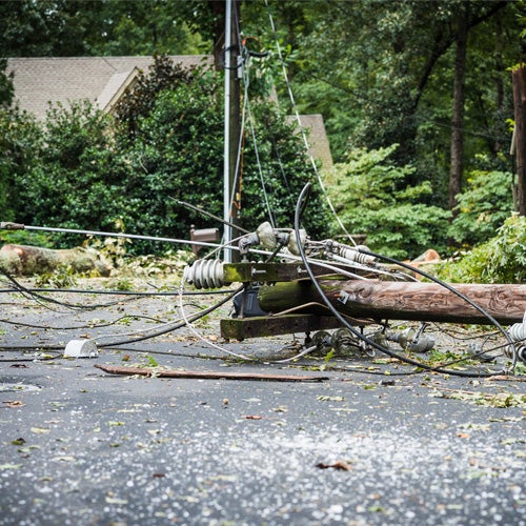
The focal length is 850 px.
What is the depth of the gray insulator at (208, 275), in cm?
652.0
